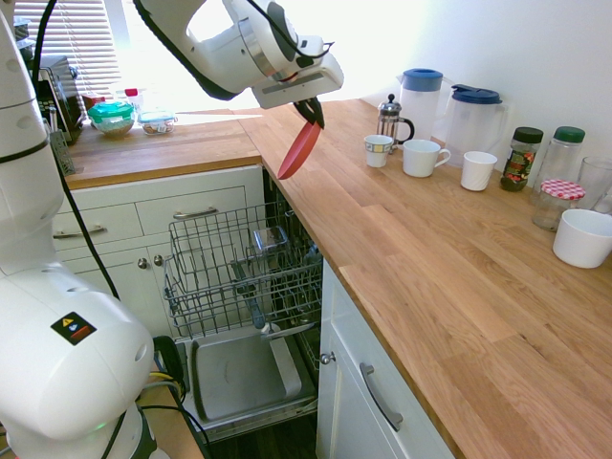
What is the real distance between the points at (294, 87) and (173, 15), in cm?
34.8
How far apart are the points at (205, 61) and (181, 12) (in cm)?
12.9
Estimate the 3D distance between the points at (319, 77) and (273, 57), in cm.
16.4
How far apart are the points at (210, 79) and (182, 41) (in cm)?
9.9
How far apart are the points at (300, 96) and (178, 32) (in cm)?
33.8
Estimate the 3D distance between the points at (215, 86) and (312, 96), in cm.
23.3
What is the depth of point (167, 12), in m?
0.437
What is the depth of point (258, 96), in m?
0.801
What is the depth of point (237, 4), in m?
0.589
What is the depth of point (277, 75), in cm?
71.1
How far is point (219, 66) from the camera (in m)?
0.592
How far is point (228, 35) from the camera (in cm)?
58.4
